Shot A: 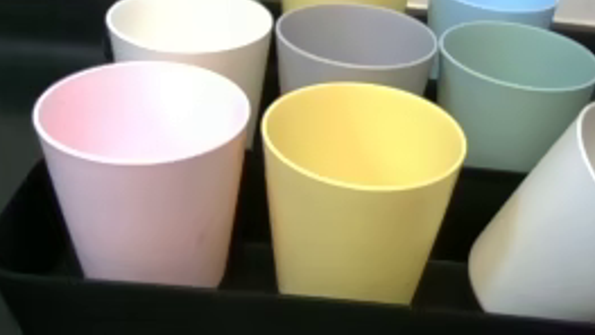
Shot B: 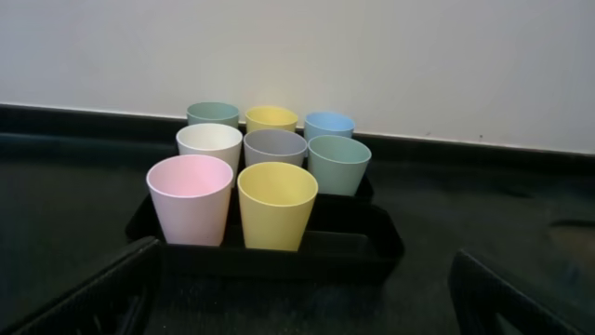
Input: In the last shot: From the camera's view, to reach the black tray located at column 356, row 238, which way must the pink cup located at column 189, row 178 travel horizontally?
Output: right
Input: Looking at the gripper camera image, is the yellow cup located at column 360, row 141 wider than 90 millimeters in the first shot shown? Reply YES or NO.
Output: NO
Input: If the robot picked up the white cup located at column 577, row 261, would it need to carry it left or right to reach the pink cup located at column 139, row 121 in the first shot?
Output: left
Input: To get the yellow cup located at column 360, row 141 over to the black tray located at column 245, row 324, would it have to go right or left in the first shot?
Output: left
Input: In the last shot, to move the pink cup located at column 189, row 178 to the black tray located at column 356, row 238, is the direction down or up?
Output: down
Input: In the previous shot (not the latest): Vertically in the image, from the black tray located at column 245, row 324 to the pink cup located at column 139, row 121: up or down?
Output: up
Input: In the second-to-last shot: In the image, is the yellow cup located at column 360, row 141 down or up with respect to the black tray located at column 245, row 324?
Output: up
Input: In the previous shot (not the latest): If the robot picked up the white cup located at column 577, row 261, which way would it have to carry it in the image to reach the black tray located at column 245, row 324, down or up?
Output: down
